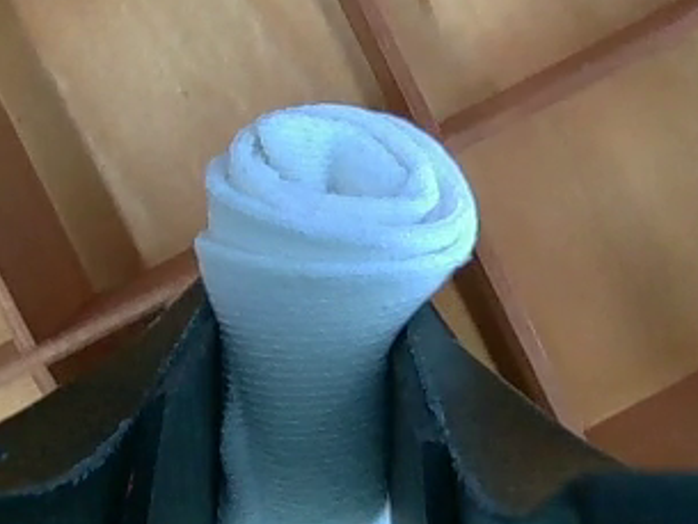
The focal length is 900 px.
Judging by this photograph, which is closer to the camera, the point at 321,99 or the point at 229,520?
the point at 229,520

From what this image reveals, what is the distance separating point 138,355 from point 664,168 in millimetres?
150

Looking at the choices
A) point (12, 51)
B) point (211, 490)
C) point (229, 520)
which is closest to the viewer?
point (211, 490)

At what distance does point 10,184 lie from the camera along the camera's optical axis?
0.623 feet

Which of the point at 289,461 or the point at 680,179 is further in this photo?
the point at 680,179

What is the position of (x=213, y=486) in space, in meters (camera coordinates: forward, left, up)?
(0.107, 0.016, -0.026)

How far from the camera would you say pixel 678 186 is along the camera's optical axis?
213 millimetres

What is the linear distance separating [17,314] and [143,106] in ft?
0.202

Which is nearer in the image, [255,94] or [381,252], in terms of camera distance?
[381,252]

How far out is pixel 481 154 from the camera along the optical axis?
21.1 centimetres

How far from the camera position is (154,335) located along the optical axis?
0.113 metres

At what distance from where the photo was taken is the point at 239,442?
0.413 ft

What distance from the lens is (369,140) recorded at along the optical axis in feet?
0.431

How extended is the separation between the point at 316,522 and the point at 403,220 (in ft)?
0.149

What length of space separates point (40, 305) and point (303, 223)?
0.276 feet

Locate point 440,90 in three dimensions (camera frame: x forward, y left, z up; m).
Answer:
(0.207, -0.021, 0.040)

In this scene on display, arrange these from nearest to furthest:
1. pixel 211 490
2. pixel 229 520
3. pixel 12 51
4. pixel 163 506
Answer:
pixel 163 506
pixel 211 490
pixel 229 520
pixel 12 51

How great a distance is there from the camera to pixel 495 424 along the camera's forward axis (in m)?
0.088

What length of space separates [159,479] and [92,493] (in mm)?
15

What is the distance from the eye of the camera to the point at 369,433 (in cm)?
12.7

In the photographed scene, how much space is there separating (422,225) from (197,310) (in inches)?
1.28

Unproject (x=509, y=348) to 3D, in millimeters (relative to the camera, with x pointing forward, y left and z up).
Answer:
(194, -34, -18)

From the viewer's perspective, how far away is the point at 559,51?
0.207m
